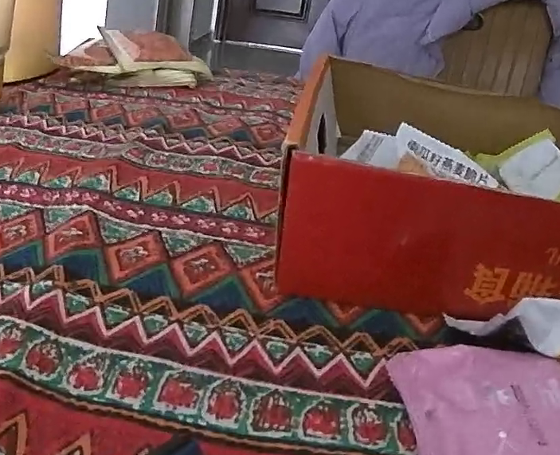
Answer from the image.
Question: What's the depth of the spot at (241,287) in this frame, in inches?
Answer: approximately 11.0 inches

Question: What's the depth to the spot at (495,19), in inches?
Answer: approximately 44.3 inches

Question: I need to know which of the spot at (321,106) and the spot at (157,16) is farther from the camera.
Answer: the spot at (157,16)

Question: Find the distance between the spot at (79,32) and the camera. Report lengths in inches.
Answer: approximately 103.8 inches

